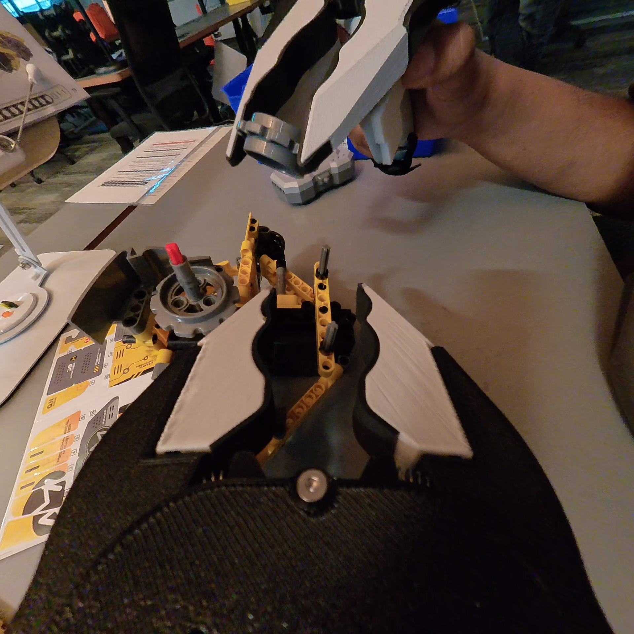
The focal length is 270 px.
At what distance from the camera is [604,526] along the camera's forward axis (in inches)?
5.17

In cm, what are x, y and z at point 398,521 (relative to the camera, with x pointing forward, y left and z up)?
(4.7, -1.5, -3.6)

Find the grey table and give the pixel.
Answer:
[480, 274]

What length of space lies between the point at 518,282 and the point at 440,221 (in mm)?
101

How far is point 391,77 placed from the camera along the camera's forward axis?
0.113 metres

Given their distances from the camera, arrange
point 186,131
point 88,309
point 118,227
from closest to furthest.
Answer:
point 88,309, point 118,227, point 186,131

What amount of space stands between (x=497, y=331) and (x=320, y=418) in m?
0.147

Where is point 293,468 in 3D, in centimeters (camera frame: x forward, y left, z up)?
(17.2, 1.5, -9.7)

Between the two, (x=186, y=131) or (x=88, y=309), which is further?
(x=186, y=131)

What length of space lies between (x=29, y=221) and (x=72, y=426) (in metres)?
3.150

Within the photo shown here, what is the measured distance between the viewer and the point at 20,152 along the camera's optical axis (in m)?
0.231

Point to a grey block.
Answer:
[308, 185]

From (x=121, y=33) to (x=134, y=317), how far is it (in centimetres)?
201.1

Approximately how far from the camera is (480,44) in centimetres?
262.2

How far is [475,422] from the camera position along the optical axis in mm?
69

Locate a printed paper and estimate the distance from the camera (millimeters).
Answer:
[151, 164], 521 millimeters

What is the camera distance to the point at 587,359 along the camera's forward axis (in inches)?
6.96

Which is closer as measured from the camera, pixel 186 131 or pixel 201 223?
pixel 201 223

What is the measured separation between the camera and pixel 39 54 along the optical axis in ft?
0.834

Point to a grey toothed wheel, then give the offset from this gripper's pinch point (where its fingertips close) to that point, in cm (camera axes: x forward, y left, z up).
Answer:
(195,305), offset (-3.0, 5.6, -0.9)

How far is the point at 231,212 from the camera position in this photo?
1.204 feet

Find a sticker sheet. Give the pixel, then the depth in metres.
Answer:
(68,394), 0.237 metres
